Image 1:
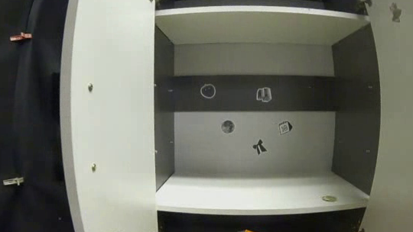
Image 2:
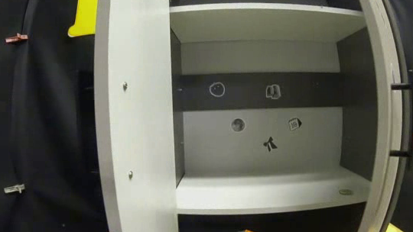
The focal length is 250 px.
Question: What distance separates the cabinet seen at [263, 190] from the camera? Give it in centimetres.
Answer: 54.0 cm

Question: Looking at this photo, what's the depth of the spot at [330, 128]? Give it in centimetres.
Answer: 70.6 cm

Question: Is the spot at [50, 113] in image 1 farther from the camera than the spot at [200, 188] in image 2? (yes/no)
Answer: Yes

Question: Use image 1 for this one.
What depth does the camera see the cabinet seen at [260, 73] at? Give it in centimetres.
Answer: 71.9 cm

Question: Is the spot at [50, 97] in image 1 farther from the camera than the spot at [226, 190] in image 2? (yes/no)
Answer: Yes

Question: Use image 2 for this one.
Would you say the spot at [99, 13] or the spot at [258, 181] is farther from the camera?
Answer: The spot at [258, 181]

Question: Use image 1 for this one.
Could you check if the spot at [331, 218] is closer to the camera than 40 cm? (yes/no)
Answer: No

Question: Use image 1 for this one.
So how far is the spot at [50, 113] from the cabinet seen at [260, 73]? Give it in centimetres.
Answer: 85.2 cm

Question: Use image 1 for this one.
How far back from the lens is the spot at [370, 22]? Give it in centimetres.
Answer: 41.4 cm

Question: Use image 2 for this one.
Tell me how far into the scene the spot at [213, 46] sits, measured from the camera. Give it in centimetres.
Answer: 72.2 cm

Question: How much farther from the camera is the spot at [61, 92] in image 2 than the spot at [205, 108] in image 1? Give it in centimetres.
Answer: 13.4 cm

